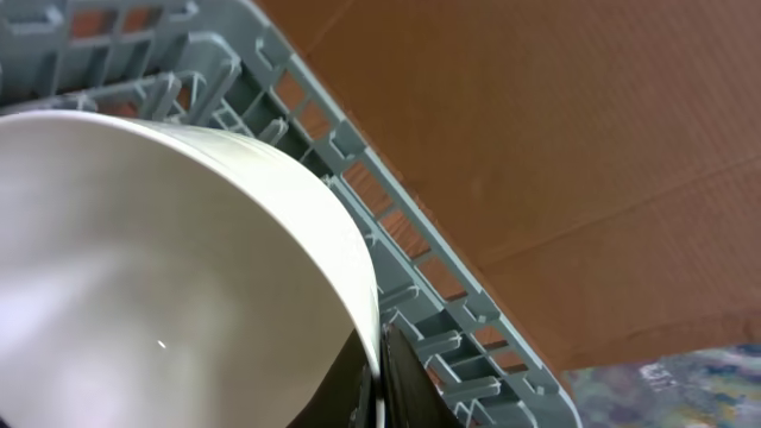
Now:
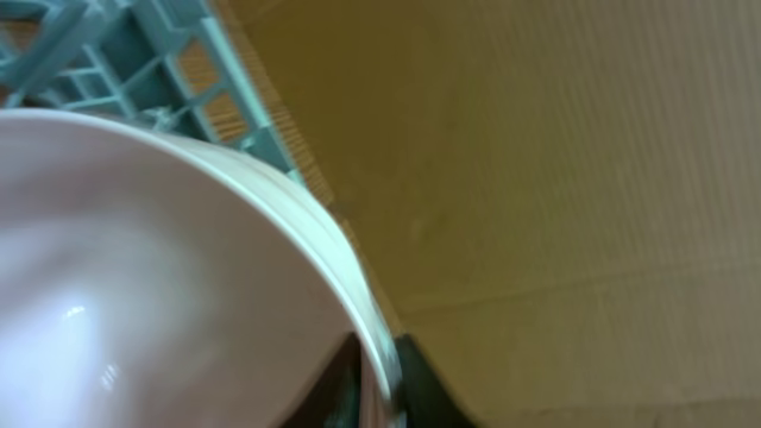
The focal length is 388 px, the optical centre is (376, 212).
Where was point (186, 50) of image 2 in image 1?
[281, 80]
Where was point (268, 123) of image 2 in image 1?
[343, 117]
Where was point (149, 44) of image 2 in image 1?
[256, 84]
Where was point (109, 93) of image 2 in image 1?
[236, 122]
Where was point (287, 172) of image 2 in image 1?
[364, 149]
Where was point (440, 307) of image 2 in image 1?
[512, 254]
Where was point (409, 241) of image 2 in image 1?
[473, 201]
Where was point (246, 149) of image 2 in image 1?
[332, 140]
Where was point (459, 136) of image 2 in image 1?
[496, 100]
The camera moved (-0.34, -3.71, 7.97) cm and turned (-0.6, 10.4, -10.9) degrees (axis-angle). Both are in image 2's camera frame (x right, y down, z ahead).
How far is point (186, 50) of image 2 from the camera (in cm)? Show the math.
Match in image 1: (281, 80)
Lens distortion: small
With the camera's turn undone = (281, 80) rotated by (0.6, -10.4, 10.9) degrees = (232, 44)
Shift in x = 232 − 186 = 46 px
Pixels from centre = 232 − 376 = -144 px
Depth = (focal length × move right − pixels from centre × move ahead) ÷ shift = (388 × (-0.34) − (-144) × 7.97) ÷ 46 = (-131.92 − (-1147.68)) ÷ 46 = 1015.76 ÷ 46 = 22.1 cm
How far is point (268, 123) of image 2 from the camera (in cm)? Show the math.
Match in image 1: (343, 117)
Lens distortion: small
With the camera's turn undone = (343, 117) rotated by (0.6, -10.4, 10.9) degrees = (290, 98)
Shift in y = 98 − 123 = -25 px
Pixels from centre = 98 − 212 = -114 px
Depth = (focal length × move down − pixels from centre × move ahead) ÷ shift = (388 × (-3.71) − (-114) × 7.97) ÷ (-25) = (-1439.48 − (-908.58)) ÷ (-25) = -530.9 ÷ (-25) = 21.2 cm
